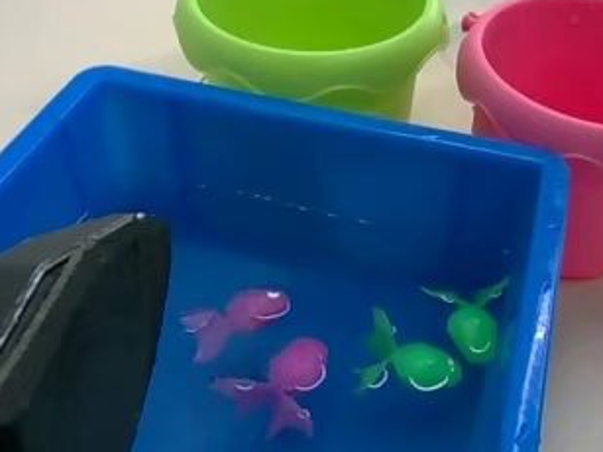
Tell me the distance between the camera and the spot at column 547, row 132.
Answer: The scene depth at the spot at column 547, row 132 is 28.3 centimetres.
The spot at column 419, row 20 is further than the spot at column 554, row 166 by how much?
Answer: The spot at column 419, row 20 is farther from the camera than the spot at column 554, row 166 by 5.8 centimetres.
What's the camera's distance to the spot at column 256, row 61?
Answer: The camera sees the spot at column 256, row 61 at a depth of 31.6 centimetres.
